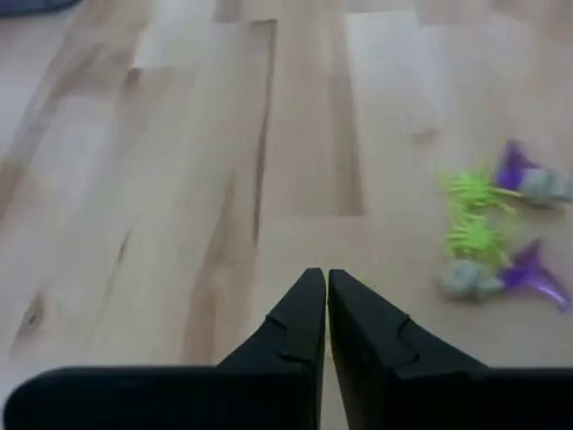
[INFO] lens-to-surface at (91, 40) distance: 256 mm.
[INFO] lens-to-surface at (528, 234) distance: 145 mm.
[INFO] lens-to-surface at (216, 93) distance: 211 mm.
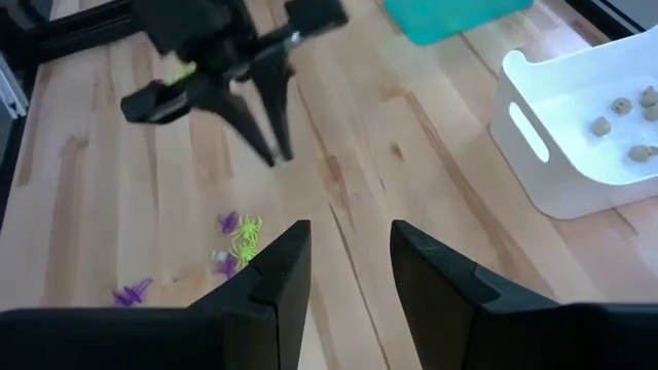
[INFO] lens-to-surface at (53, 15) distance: 593 mm.
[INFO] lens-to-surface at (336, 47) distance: 434 mm.
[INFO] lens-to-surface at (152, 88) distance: 247 mm.
